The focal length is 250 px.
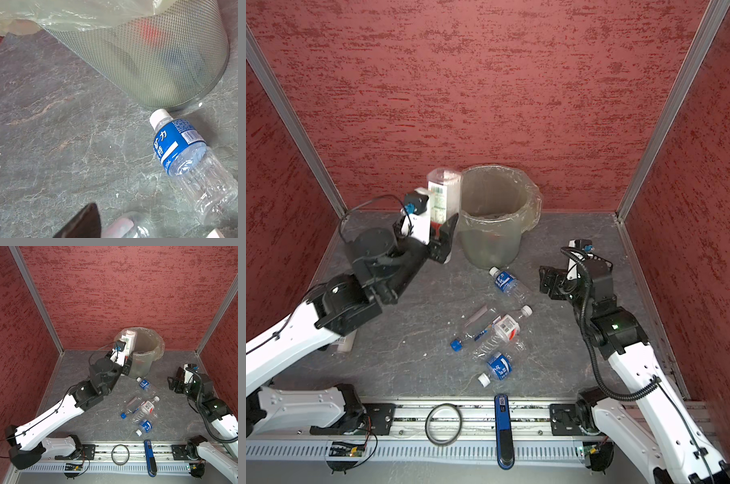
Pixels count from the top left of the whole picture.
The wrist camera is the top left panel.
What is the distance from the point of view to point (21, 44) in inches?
31.88

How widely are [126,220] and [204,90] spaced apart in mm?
205

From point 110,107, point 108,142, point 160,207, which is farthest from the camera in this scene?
point 110,107

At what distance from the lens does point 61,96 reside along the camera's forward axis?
1.999 ft

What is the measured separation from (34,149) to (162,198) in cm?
29.5

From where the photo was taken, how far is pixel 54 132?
0.569m

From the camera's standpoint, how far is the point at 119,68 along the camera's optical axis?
341 mm

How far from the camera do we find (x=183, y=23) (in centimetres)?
28.8

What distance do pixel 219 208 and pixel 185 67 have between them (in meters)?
0.183

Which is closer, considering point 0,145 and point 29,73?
point 0,145

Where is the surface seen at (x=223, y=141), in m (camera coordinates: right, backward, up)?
(0.153, -0.355, -0.033)

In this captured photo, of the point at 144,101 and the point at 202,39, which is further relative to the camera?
the point at 144,101

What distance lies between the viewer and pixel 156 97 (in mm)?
392

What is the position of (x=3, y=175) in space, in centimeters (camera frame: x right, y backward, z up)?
(-19.9, -59.4, -9.2)

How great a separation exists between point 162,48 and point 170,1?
90 millimetres

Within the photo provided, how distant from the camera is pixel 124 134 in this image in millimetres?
469

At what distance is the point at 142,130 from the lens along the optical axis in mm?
449
